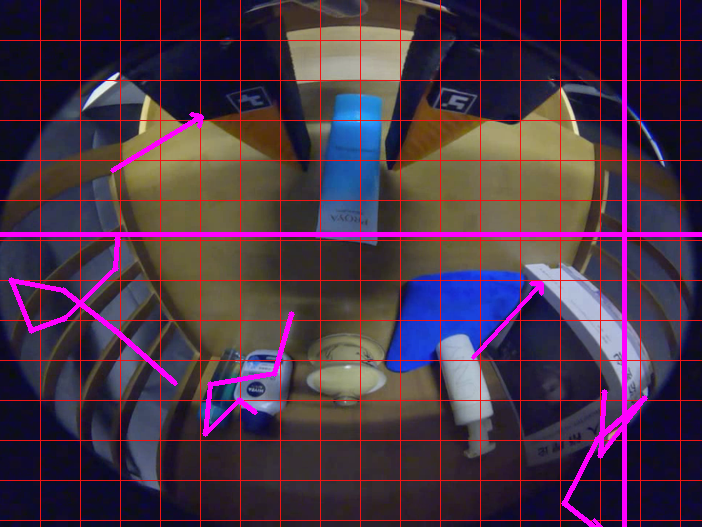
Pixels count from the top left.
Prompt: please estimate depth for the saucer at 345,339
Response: ~0.246 m

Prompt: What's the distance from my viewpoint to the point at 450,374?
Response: ~0.208 m

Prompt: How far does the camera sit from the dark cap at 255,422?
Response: ~0.183 m

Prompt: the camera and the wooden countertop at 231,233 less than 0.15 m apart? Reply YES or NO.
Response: NO

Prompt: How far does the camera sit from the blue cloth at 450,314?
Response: ~0.222 m

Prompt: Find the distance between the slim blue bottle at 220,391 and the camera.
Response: ~0.215 m

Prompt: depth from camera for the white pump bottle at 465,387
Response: ~0.185 m

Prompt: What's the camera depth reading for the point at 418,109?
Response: ~0.070 m

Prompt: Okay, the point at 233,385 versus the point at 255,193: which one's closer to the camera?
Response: The point at 255,193

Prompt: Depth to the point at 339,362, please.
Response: ~0.218 m

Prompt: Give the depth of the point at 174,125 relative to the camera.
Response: ~0.129 m

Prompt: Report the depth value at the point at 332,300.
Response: ~0.232 m

